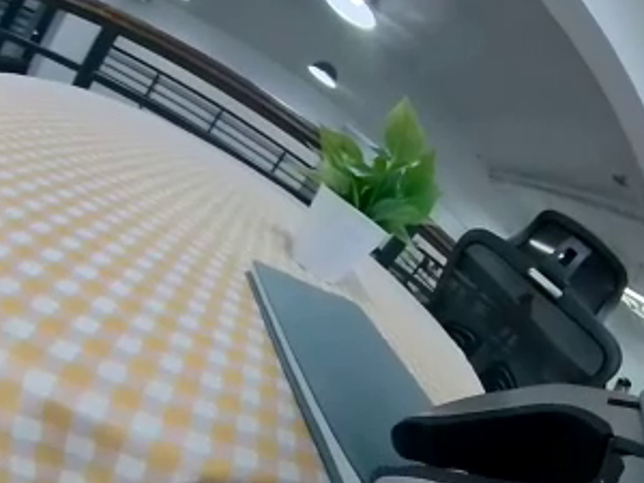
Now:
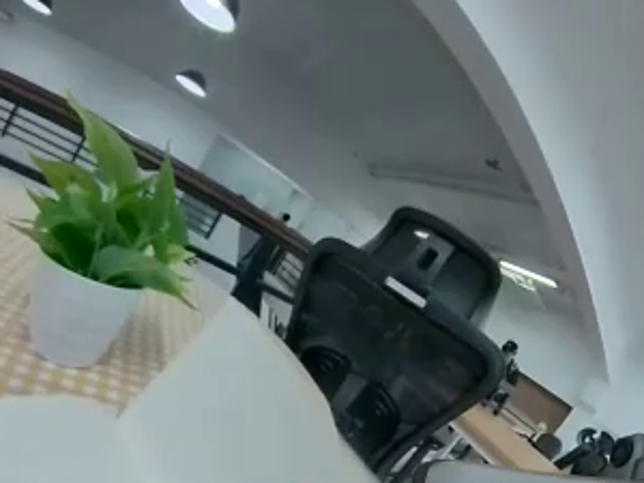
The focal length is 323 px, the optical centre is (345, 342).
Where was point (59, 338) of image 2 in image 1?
[325, 256]
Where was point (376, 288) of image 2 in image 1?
[518, 277]
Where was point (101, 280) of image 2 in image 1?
[374, 220]
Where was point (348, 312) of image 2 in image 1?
[488, 295]
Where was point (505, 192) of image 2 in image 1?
[628, 209]
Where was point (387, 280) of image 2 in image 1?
[530, 270]
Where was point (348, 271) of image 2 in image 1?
[494, 259]
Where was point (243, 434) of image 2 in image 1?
[429, 358]
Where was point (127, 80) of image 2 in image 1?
[261, 68]
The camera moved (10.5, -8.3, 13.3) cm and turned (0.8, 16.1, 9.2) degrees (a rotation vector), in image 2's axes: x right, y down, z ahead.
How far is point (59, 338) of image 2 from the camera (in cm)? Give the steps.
Match in image 1: (325, 256)
Lens distortion: too large to triangulate
Estimated depth ≈ 23.2 cm
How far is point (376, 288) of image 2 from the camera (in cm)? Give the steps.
Match in image 1: (518, 277)
Lens distortion: too large to triangulate
Estimated depth ≈ 68.2 cm
